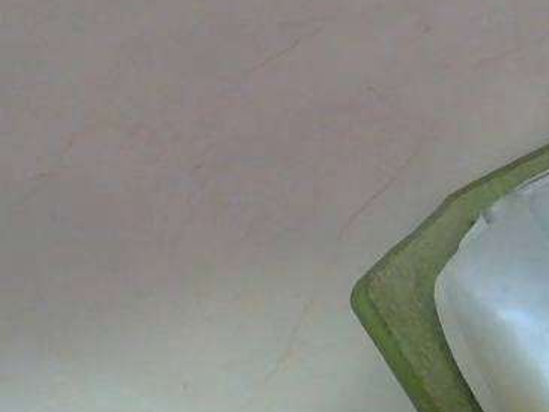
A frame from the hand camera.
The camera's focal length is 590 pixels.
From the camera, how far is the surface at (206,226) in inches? 6.6 inches
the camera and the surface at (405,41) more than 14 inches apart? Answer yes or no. No
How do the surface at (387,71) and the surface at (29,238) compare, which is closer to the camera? The surface at (387,71)
